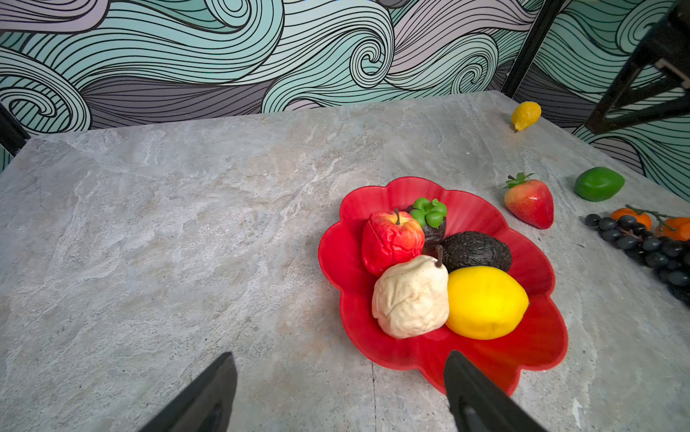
If the red apple at (391, 234) slid straight away from the gripper, which way would it move across this image, right or left?
right
If you read the photo like a line of Hebrew text, does the red flower-shaped fruit bowl at (533, 348) come after or before the middle?
before
